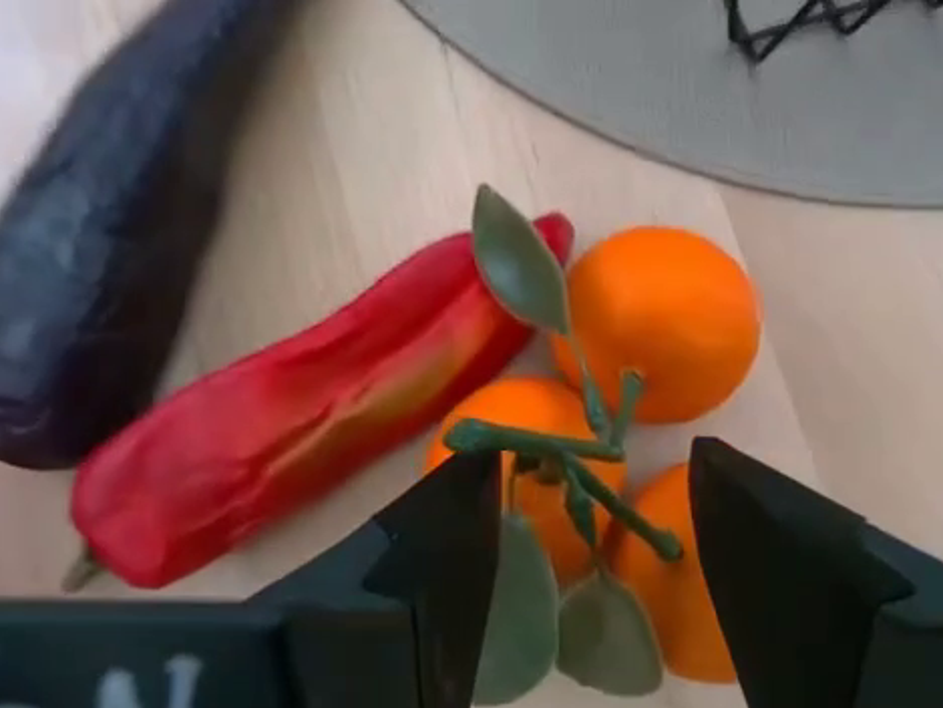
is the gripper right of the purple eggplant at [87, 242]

Yes

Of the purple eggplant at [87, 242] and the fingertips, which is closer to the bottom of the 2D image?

The fingertips

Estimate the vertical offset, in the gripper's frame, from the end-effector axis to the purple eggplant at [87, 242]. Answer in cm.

up: 3.2

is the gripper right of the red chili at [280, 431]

Yes

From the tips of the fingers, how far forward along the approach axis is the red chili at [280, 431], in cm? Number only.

2.4

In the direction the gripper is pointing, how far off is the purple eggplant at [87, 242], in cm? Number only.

3.7

